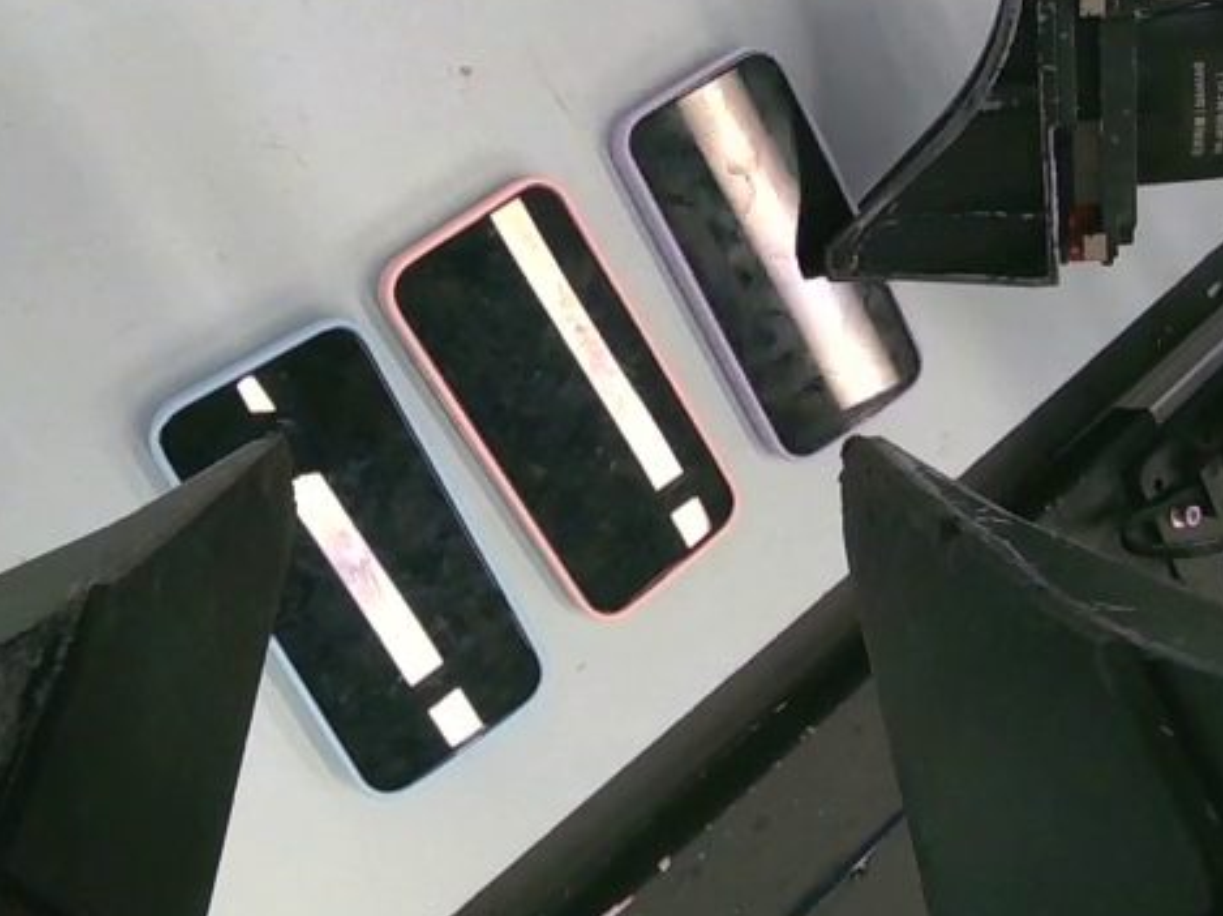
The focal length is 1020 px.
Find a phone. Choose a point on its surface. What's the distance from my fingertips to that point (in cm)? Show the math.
Where the fingertips would meet: pixel (565, 468), depth ≈ 14.9 cm
Phone: pixel (507, 306), depth ≈ 34.7 cm
Forward = object depth - fingertip depth = 34.7 - 14.9 = 19.8 cm
Right of the fingertips ≈ -2.2 cm
Down from the fingertips ≈ -3.1 cm
Total distance = sqrt(forward^2 + right^2 + down^2) = sqrt(19.8^2 + (-2.2)^2 + (-3.1)^2) = 20.2 cm
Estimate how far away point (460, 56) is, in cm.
35.0
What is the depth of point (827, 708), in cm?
41.6
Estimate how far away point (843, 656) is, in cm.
42.4
